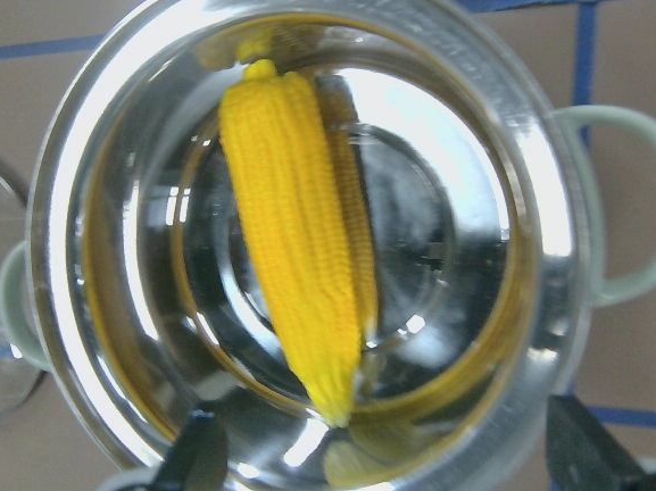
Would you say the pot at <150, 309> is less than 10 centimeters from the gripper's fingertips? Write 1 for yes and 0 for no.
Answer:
0
